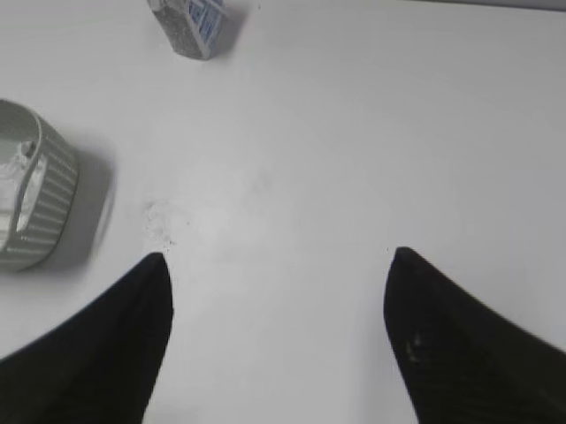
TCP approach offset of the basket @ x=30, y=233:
21.9 cm
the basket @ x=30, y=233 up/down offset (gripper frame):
down by 10.3 cm
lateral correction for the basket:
left
